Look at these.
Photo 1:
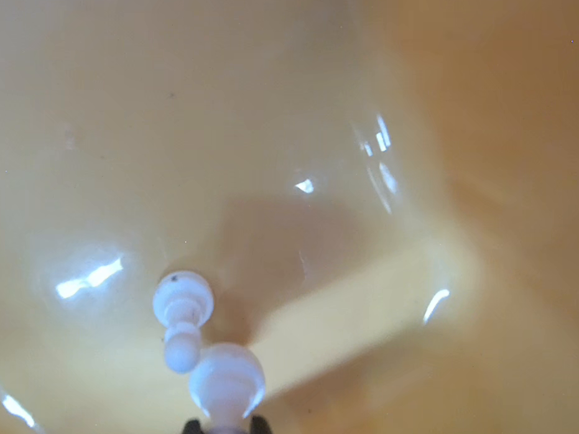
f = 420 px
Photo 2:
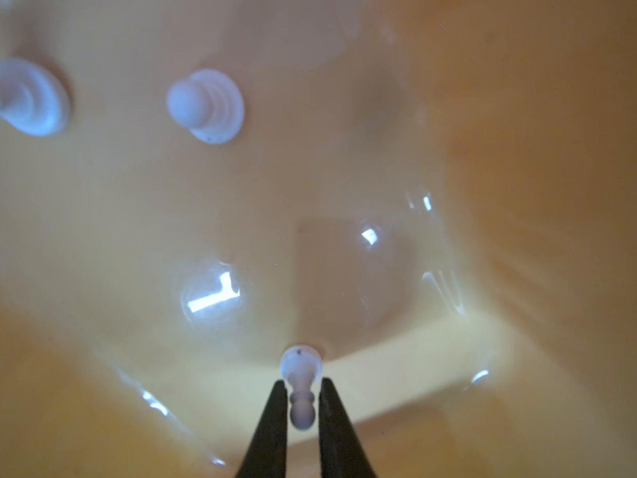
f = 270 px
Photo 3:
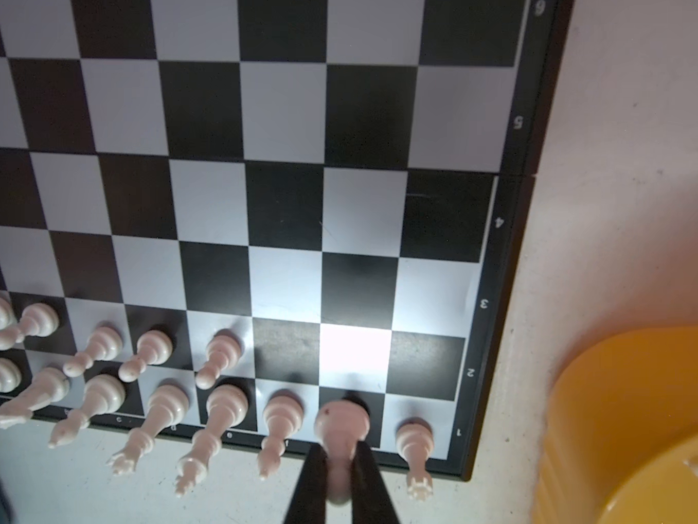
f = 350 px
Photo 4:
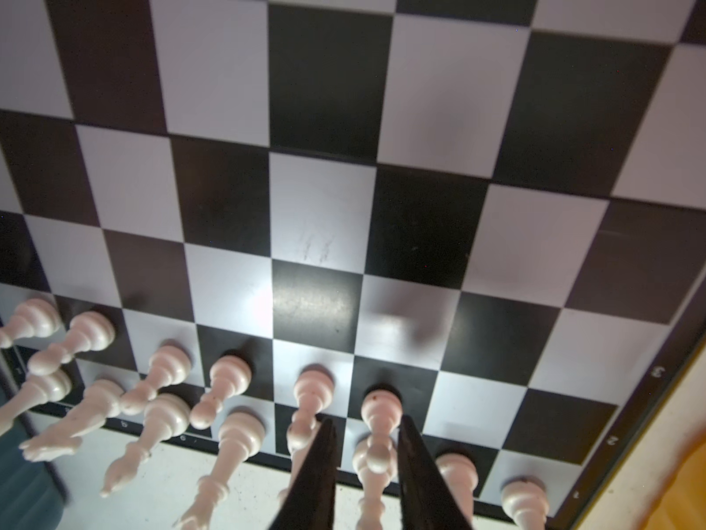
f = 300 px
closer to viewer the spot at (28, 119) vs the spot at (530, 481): spot at (28, 119)
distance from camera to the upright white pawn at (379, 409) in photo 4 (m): 0.112
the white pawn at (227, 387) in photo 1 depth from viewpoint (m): 0.100
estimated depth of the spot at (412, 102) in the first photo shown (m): 0.097
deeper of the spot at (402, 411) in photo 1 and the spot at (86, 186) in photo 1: spot at (402, 411) in photo 1
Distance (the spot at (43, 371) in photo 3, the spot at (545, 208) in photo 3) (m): 0.253
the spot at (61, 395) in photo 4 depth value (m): 0.145
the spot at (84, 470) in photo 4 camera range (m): 0.213
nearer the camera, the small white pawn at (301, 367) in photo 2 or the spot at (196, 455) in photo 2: small white pawn at (301, 367) in photo 2
